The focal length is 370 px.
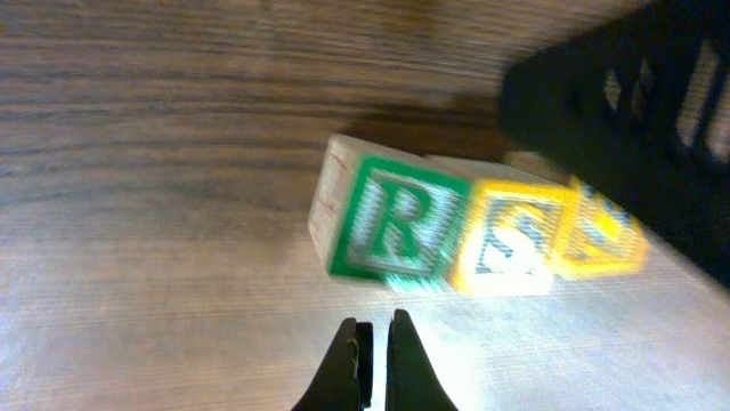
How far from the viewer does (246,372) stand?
122mm

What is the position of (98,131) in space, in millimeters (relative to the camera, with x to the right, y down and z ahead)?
(-66, -18, 91)

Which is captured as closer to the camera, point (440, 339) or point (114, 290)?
point (114, 290)

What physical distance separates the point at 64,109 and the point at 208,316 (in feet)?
0.22

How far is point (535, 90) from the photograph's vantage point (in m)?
0.07

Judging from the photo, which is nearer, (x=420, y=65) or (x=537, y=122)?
(x=537, y=122)

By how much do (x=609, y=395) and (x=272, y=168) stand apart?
0.641ft

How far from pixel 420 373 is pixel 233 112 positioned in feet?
0.25

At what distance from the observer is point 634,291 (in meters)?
0.16

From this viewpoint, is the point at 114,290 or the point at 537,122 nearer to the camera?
the point at 537,122

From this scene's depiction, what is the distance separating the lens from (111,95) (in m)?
0.09

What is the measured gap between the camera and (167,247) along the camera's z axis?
0.10 metres

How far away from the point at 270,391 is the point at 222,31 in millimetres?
113

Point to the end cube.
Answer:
(602, 238)

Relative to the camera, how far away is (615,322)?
0.541ft

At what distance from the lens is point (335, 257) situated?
0.09 meters

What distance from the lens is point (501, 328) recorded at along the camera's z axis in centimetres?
14.7

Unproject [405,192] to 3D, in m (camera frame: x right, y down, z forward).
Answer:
(0.009, -0.003, 0.084)
